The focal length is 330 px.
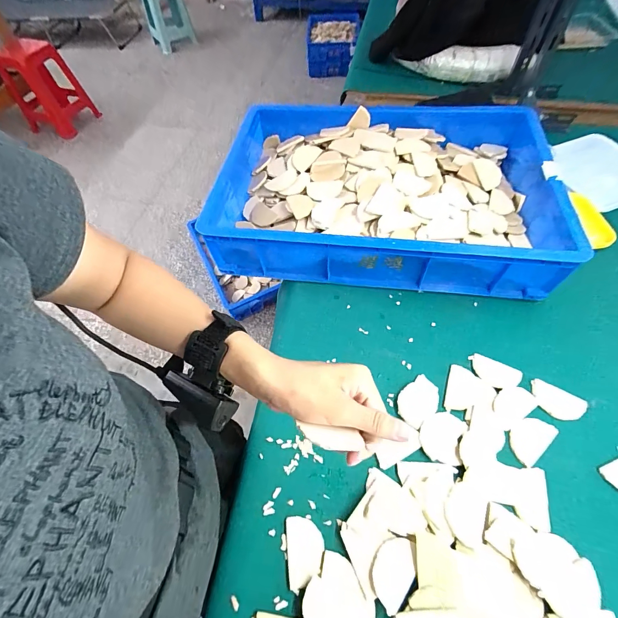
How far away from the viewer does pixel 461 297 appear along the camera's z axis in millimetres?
589

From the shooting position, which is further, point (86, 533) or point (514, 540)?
point (514, 540)

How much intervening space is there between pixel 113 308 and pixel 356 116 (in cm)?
67.3

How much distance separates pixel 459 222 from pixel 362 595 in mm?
560

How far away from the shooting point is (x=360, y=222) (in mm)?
590

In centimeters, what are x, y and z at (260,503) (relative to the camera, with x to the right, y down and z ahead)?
(-6.2, 24.9, 42.8)

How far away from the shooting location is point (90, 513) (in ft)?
0.55

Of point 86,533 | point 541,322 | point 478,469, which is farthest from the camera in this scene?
point 541,322

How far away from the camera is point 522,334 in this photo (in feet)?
1.77

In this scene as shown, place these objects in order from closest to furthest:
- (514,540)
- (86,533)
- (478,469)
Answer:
(86,533), (514,540), (478,469)

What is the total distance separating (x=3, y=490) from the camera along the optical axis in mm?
137

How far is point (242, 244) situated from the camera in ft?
1.83

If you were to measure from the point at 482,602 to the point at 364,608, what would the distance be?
0.12 metres

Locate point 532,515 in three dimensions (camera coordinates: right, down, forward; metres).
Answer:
(0.272, 0.252, 0.407)

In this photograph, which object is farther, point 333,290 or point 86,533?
point 333,290

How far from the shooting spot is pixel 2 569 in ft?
0.43

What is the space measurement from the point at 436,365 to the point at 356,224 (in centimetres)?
27.4

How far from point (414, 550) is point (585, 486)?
24.3cm

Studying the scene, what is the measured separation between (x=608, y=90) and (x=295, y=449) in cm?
161.9

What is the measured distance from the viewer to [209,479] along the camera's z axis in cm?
35.9

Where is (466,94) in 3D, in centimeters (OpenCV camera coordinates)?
(48.6, -66.3, 103.1)

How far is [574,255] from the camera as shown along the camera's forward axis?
1.564 feet
